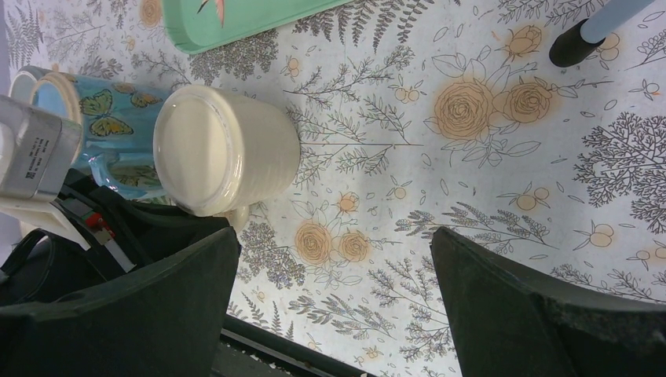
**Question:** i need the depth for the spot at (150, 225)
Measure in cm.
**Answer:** About 22.4cm.

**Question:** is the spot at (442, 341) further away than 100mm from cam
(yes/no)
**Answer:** Yes.

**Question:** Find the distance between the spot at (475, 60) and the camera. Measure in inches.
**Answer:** About 9.3in.

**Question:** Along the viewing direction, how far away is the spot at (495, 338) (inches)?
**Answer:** About 3.5in.

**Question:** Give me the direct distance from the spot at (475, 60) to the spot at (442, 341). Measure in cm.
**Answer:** About 21.4cm.

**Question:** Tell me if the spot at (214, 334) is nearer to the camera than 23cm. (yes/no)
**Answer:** Yes.

